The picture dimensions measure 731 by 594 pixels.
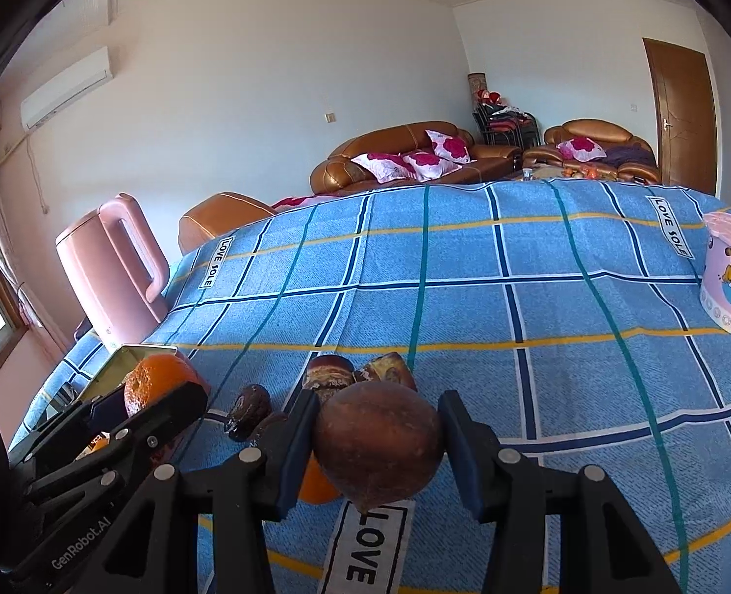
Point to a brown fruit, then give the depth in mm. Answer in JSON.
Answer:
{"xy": [379, 445], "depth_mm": 85}

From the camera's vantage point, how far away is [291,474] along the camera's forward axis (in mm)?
73

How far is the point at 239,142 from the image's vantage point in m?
2.038

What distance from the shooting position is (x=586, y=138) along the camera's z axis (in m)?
2.243

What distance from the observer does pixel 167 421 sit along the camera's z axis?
0.098 meters

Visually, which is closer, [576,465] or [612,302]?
[576,465]

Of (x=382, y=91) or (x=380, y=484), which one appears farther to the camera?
(x=382, y=91)

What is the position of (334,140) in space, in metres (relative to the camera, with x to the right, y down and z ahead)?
(-0.296, -1.463, 2.532)

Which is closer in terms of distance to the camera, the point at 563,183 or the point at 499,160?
the point at 563,183

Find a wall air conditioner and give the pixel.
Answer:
(67, 87)

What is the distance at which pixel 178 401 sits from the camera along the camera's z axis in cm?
10.9

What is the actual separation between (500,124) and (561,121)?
853 millimetres

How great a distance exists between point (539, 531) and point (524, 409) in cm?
11.8

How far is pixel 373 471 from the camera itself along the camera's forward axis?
83mm

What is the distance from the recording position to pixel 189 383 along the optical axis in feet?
0.384

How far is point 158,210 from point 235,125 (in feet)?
2.924

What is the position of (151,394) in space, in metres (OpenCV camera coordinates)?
(-0.101, 0.043, 0.109)

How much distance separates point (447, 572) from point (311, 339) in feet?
0.667

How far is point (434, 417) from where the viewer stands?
94 millimetres
